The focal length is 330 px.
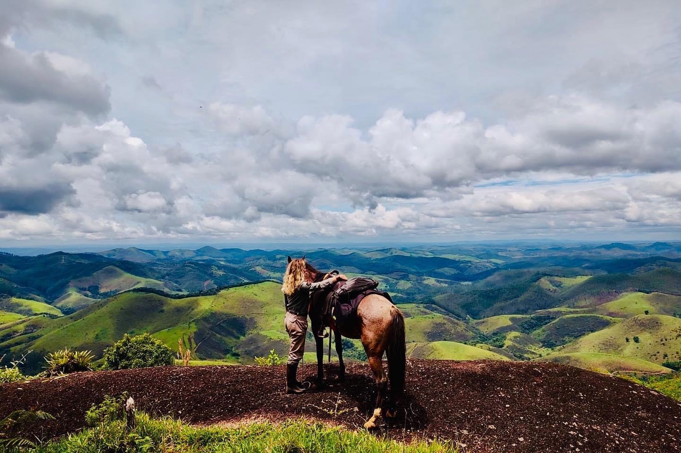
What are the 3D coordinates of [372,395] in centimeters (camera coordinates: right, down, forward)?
(88, 468, 926)

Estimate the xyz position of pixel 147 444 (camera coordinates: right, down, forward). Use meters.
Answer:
(-3.48, 3.93, 6.05)

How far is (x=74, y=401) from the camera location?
9.55 m

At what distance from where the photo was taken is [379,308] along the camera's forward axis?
26.9ft

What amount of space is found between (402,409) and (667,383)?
124 feet

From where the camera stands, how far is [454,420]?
8469mm

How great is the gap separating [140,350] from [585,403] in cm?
4906

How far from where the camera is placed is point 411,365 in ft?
37.9

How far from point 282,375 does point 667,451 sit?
10094 mm

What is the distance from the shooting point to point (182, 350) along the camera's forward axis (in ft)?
52.8

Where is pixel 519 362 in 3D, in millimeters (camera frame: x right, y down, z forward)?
(6371, 4848, 11914)

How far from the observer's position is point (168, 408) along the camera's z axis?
9289mm

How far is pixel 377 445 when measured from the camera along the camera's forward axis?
5680 millimetres

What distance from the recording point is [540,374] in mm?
10648

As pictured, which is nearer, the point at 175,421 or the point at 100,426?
the point at 100,426

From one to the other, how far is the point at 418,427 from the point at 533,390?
4034mm

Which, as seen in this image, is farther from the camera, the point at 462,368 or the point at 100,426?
the point at 462,368

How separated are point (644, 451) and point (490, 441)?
354cm

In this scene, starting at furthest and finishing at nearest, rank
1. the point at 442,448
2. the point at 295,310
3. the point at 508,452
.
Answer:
the point at 295,310
the point at 508,452
the point at 442,448

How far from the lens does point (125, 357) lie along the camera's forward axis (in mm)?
42938

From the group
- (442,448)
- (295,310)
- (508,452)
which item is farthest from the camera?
(295,310)

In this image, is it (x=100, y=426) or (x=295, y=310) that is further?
(x=295, y=310)

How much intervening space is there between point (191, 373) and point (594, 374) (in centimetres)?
1345
